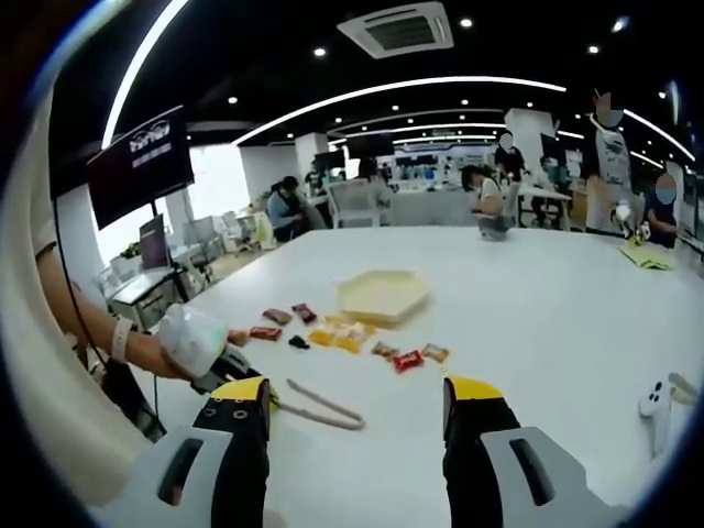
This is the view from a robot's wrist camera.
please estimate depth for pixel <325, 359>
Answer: 38.3 cm
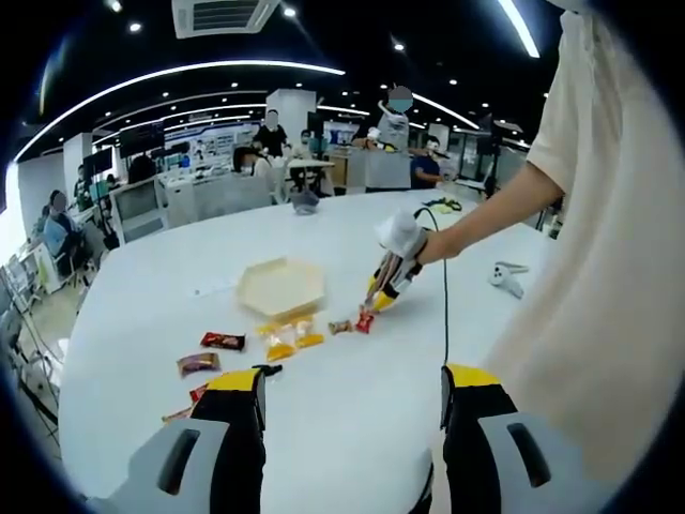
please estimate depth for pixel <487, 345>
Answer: 39.0 cm
